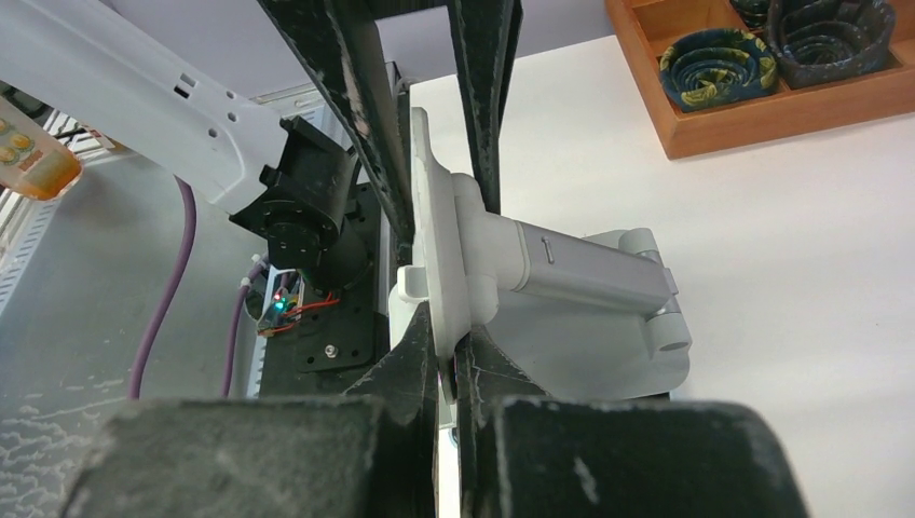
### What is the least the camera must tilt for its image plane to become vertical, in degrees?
55°

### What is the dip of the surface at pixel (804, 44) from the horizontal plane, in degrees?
38°

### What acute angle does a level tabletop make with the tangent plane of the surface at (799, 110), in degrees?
88°

